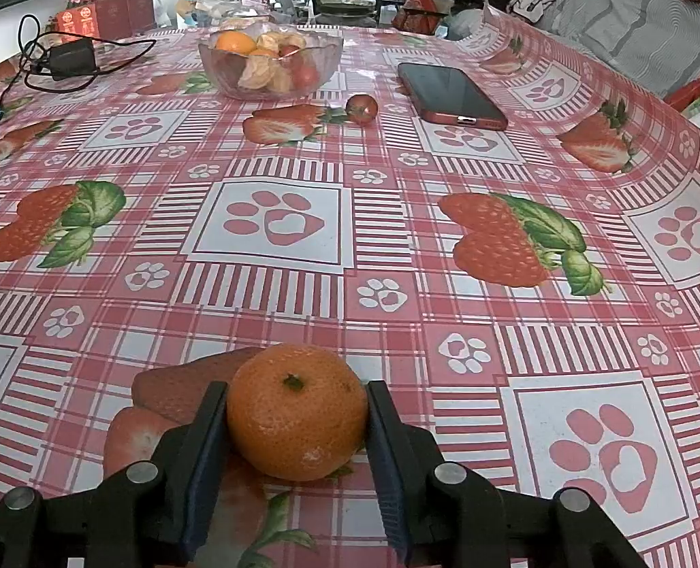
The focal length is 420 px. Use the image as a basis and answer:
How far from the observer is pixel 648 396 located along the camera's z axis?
13.5 centimetres

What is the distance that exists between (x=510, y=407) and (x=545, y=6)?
287.0cm

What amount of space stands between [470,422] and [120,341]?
0.411ft

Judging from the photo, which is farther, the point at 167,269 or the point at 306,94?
the point at 306,94

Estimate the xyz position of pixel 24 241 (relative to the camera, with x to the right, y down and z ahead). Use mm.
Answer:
(-172, -24, 174)

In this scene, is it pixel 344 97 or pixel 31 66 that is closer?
pixel 344 97

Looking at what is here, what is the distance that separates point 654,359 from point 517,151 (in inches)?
7.44

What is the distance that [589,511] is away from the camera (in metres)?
0.06

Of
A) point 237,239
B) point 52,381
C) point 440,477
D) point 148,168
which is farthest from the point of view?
point 148,168

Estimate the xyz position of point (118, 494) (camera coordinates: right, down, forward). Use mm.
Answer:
(-41, 39, 61)

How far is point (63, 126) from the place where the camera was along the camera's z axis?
0.933ft

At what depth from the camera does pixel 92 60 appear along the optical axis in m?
0.43

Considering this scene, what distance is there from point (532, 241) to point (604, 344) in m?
0.07

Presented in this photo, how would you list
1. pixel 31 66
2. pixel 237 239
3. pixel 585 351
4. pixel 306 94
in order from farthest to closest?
pixel 31 66 > pixel 306 94 > pixel 237 239 > pixel 585 351

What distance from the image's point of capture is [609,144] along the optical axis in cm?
28.2

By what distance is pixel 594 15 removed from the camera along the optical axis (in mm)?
1585

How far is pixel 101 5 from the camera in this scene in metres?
1.76

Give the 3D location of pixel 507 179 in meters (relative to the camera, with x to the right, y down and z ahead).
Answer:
(0.102, -0.066, 0.250)

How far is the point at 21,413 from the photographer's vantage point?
4.21 inches

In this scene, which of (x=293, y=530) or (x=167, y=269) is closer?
(x=293, y=530)

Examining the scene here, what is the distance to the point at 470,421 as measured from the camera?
128 millimetres

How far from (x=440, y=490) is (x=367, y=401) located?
0.04 meters

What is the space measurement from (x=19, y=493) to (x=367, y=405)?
0.275 ft
